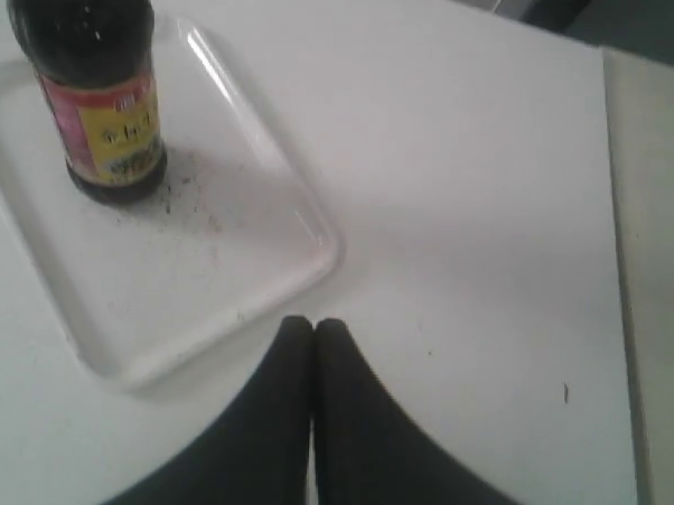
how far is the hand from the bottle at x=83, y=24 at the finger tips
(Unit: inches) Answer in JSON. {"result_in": 8.0}
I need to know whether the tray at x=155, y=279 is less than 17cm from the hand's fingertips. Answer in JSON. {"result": false}
